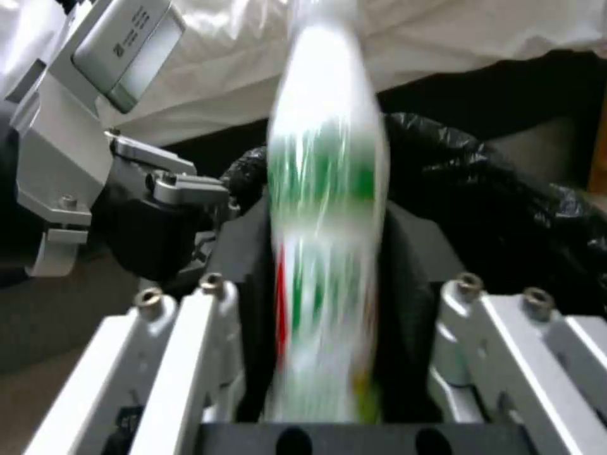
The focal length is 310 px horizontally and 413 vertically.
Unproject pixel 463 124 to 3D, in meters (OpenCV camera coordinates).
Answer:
(0.353, -0.171, 0.679)

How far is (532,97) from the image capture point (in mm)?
727

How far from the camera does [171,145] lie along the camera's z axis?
0.478 meters

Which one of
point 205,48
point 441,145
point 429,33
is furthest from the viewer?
point 429,33

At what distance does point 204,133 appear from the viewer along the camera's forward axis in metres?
0.480

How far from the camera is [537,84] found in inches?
28.33

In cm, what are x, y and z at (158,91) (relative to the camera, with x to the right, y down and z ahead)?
(-20.2, -14.0, 42.0)

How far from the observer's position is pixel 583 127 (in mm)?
829

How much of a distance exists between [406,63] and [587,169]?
727mm

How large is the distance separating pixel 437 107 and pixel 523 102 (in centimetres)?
25.1

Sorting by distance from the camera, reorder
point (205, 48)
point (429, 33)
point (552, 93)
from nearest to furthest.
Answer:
point (205, 48) → point (429, 33) → point (552, 93)

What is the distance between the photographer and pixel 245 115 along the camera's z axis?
488 mm

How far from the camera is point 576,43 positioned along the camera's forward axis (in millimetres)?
689

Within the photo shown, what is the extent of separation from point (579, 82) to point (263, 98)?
32.37 inches

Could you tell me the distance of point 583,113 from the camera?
81.1 cm

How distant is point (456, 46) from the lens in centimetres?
58.3

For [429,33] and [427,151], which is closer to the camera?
[427,151]

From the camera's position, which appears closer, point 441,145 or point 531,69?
point 441,145

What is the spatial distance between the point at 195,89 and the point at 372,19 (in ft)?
0.974

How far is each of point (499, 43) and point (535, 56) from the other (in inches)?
5.00

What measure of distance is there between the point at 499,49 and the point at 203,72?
1.899 ft

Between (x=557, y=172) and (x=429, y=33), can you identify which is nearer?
(x=429, y=33)

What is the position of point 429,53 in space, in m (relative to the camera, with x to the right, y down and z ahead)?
(0.231, -0.243, 0.568)
